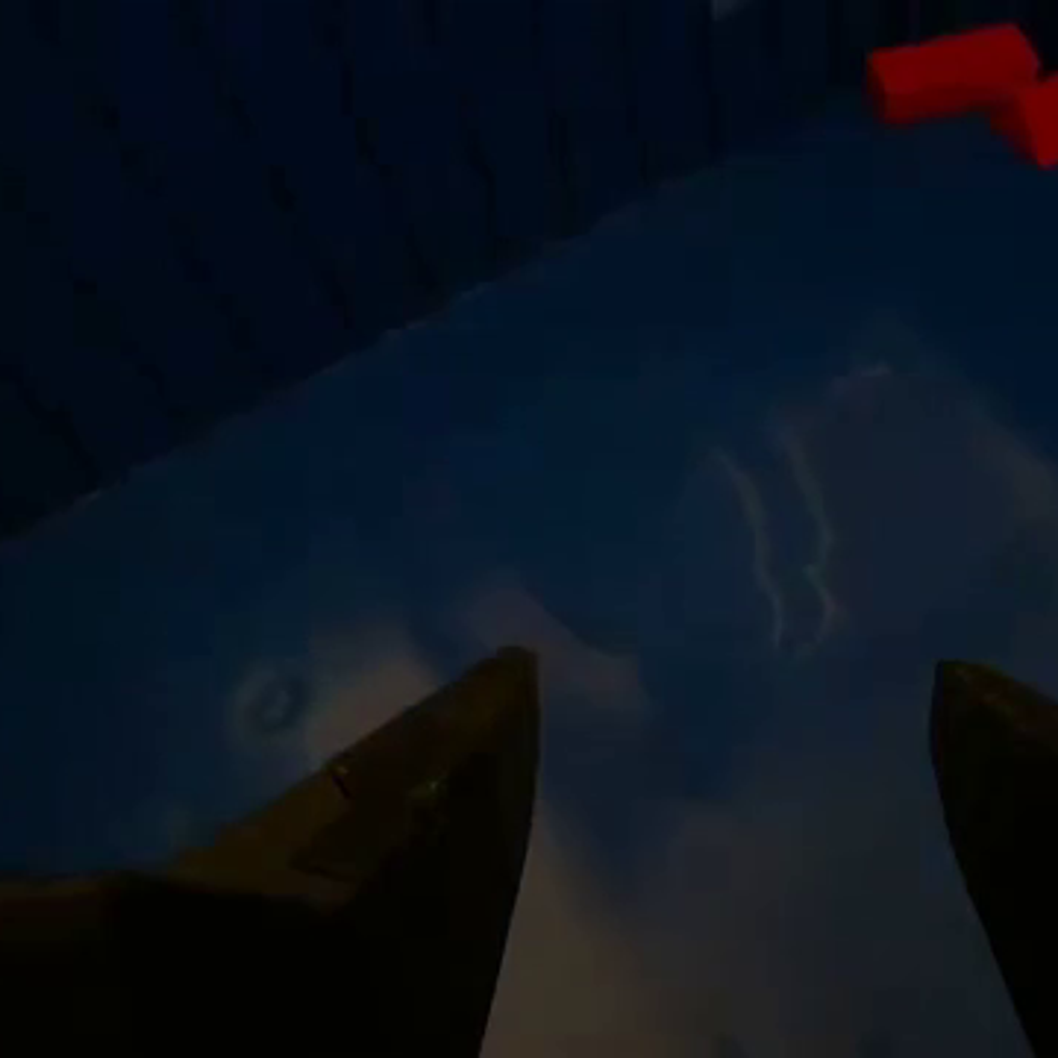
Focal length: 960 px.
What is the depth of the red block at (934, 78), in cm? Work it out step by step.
True size ≈ 6.3 cm
Edge pixels: (872, 92), (1035, 56)
Apparent size = √((1035 − 872)² + (92 − 56)²) = 167 px
Distance = focal length × true size / apparent size = 960 × 6.3 / 167 = 36.2 cm
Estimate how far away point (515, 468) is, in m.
0.30
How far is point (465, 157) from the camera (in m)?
0.32
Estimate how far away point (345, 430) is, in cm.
32.3
